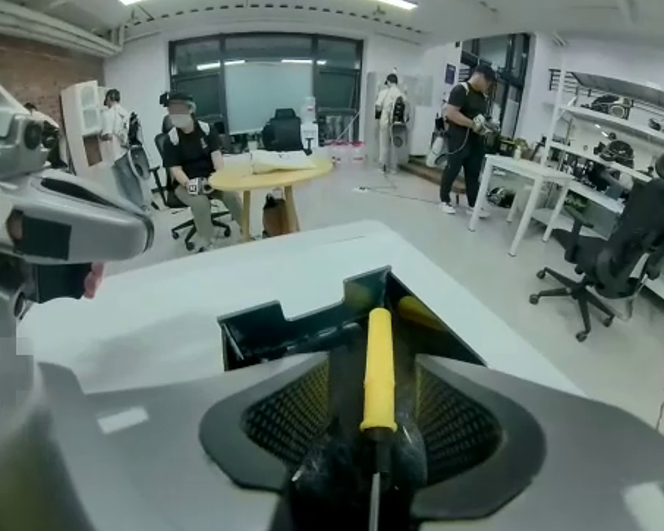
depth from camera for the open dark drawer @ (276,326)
about 16.2cm

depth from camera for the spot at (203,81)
about 304.3cm

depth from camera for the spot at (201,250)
about 182.7cm

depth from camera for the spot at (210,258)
about 29.6cm

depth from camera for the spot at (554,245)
about 158.8cm

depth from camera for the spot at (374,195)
about 275.6cm

